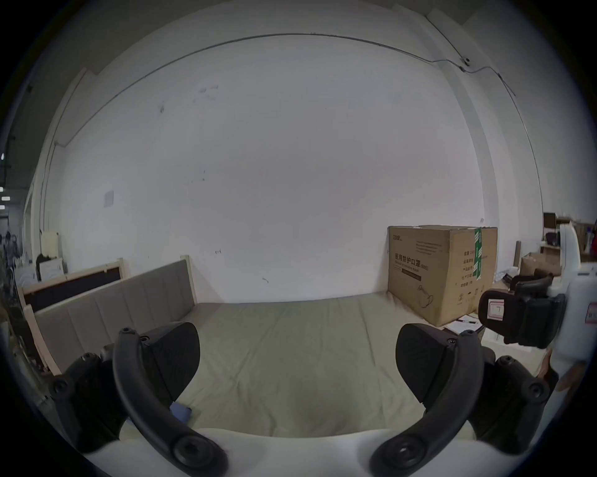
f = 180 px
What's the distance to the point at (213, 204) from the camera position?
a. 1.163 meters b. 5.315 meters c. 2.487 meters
a.
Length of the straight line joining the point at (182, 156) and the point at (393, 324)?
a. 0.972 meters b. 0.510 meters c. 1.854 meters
c.
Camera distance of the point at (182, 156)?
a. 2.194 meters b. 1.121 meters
b.
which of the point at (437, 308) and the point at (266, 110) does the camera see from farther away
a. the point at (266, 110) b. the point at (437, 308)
a.
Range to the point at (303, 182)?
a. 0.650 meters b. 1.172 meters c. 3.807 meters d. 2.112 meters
b.
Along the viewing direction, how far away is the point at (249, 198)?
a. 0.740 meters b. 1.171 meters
b.
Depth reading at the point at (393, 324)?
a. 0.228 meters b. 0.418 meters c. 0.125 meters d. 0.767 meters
d.
